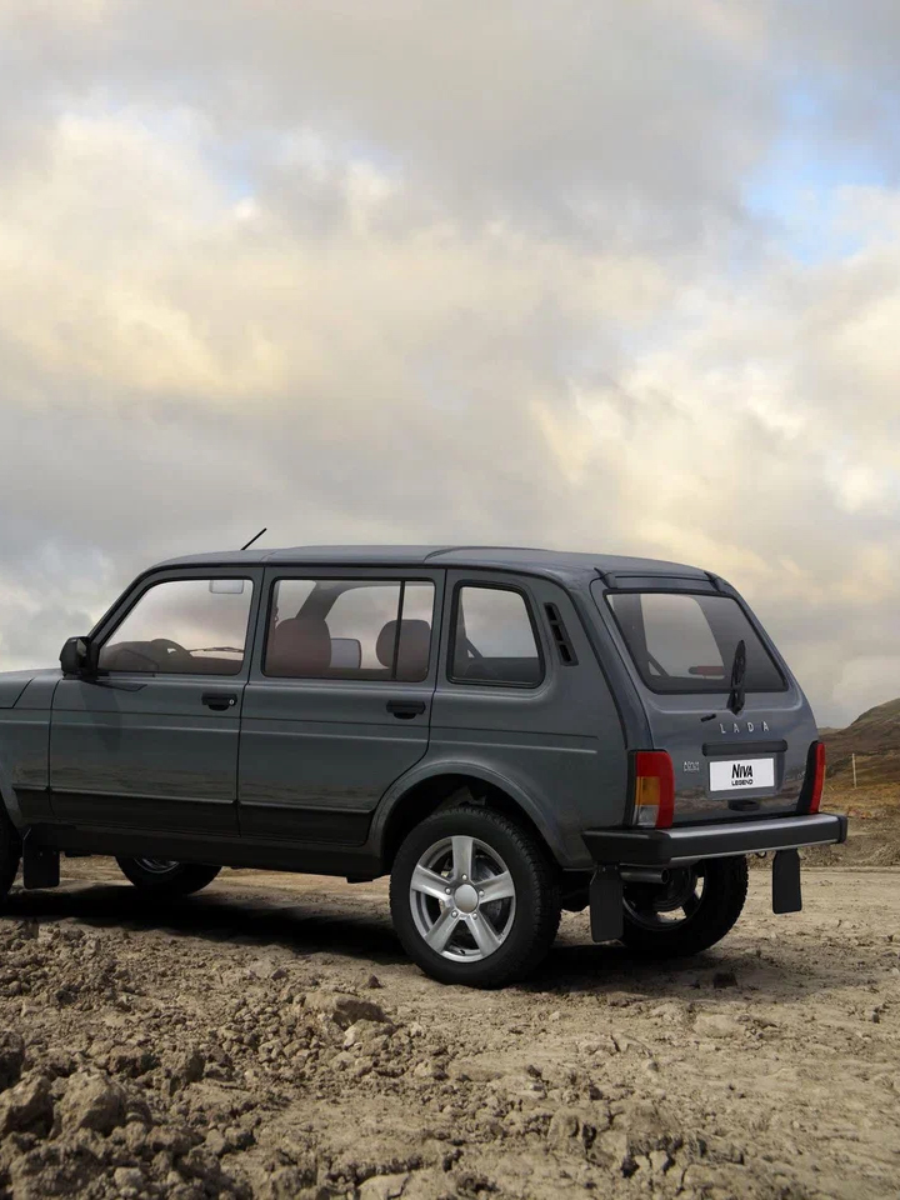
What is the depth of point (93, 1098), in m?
4.125
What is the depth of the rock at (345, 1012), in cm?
594.5
